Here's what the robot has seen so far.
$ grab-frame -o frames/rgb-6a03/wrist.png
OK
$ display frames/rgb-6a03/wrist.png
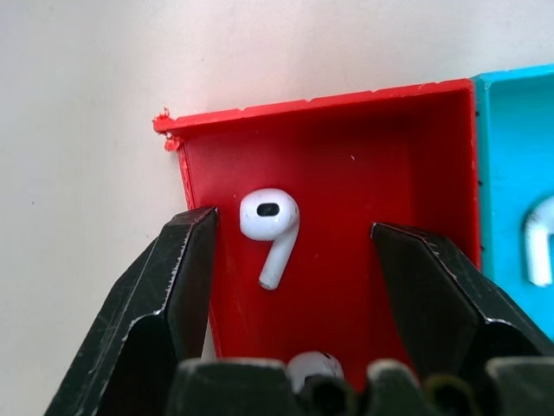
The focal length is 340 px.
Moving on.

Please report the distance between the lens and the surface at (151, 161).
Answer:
10.5 centimeters from the camera.
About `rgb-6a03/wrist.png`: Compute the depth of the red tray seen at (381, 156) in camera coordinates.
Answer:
The camera is 10.1 centimeters from the red tray seen at (381, 156).
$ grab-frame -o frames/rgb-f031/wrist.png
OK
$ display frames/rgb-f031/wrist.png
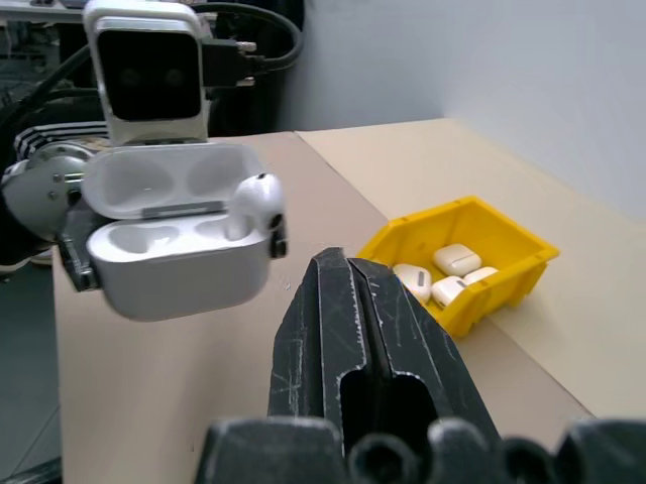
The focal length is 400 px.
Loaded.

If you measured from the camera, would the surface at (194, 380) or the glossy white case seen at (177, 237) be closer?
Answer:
The glossy white case seen at (177, 237), it seems.
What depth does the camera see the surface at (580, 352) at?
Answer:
Somewhere near 36.4 centimeters.
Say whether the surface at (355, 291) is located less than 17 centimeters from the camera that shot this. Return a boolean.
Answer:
True
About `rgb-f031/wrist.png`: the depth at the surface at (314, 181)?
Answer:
Its depth is about 59.3 centimeters.
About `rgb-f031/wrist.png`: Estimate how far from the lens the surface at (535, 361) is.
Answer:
I'd estimate 35.4 centimeters.
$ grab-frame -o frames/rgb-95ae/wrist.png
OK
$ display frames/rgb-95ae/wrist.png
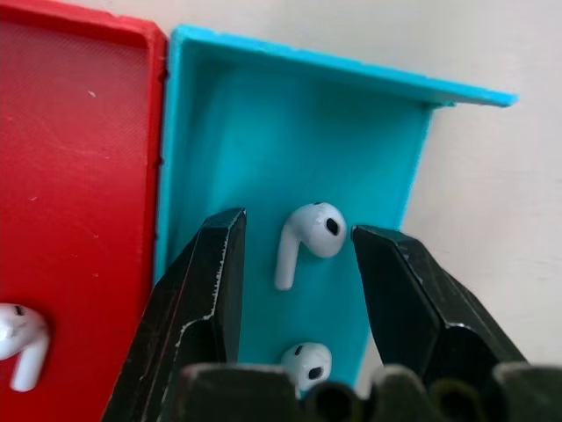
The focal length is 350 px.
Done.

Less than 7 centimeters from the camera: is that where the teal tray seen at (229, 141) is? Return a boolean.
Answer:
False
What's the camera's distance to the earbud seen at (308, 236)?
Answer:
It's 10.0 centimeters away.
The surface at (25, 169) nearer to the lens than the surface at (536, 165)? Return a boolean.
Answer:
True
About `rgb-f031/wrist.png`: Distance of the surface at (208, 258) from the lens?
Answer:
That's 11.4 centimeters.
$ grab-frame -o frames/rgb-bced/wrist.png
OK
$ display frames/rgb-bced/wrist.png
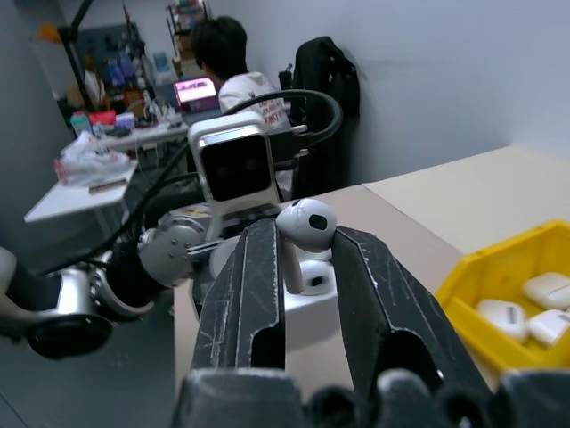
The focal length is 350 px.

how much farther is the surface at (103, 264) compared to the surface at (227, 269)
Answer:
The surface at (103, 264) sits 23.2 centimeters further back.
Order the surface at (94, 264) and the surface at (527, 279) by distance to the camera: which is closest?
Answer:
The surface at (94, 264) is closer to the camera.
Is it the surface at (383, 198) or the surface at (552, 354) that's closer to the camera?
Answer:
Pretty sure it's the surface at (552, 354).
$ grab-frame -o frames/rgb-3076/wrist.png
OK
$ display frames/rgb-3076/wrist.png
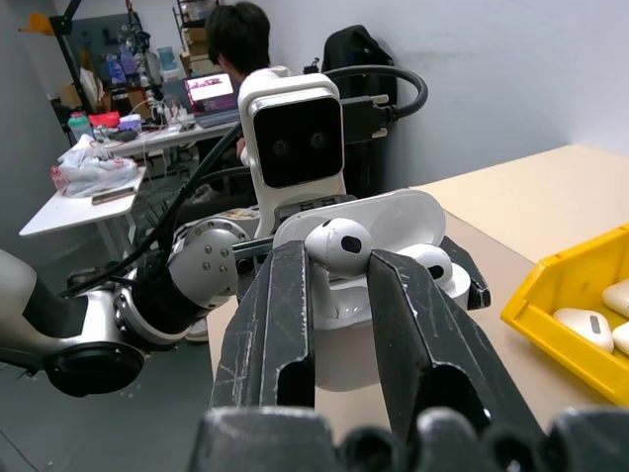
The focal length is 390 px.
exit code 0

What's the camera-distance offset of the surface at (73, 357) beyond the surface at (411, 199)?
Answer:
Roughly 12.7 centimeters farther from the camera.
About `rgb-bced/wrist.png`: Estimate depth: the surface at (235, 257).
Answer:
It's 7.5 centimeters away.
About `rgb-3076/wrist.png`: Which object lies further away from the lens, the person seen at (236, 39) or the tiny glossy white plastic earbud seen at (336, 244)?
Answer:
The person is more distant.
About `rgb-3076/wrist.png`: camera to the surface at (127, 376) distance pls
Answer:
Close to 28.5 centimeters.
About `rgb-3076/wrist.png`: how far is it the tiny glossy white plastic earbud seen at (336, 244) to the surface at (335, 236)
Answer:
0.2 centimeters or so.
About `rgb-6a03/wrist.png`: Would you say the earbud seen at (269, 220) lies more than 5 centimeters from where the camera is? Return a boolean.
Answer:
True
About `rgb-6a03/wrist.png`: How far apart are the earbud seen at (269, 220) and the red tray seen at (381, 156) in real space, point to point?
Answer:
Roughly 3.9 centimeters.
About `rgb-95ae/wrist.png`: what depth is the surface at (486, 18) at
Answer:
The surface at (486, 18) sits about 10.3 centimeters away.
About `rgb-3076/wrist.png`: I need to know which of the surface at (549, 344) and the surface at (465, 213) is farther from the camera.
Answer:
The surface at (465, 213) is more distant.
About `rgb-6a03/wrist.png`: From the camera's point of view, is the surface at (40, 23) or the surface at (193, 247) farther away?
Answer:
The surface at (40, 23) is further.
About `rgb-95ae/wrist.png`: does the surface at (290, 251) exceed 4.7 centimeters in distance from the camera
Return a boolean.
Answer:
True
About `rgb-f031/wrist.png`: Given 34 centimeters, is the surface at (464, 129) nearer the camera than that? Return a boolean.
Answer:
False
